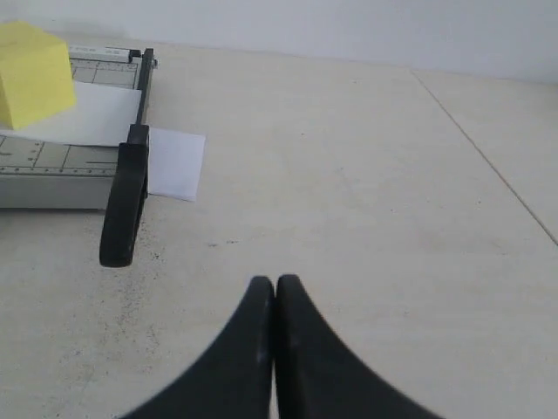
The distance from the camera to the point at (x=169, y=103) is 20.0 in.
The straight-line distance between the point at (x=492, y=236) and the point at (x=26, y=78) is 17.0 in.
The camera is separated from the point at (x=91, y=353) by 10.4 in.
Out of the point at (x=125, y=150) and the point at (x=510, y=119), closest to the camera is the point at (x=125, y=150).
In this image, the depth of the point at (x=492, y=236) is roughly 16.2 in.
The estimated depth of the point at (x=26, y=78) from the camera is 13.7 in.
